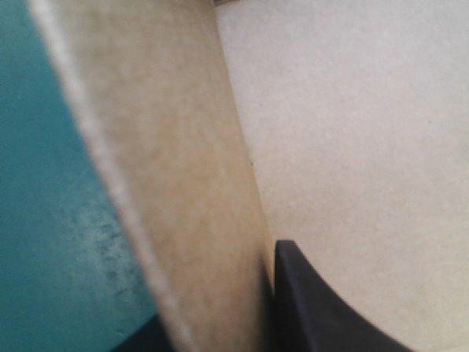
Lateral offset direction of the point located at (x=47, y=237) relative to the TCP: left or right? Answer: left
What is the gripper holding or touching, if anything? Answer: The dark tips at the bottom seem to be at a tan, cardboard-like object, but it's too close and blurry to tell whether they grip it.
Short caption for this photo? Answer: Blurry close-up of beige and teal surfaces
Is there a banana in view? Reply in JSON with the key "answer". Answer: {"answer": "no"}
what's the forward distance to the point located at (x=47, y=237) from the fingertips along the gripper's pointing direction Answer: 2.3 inches
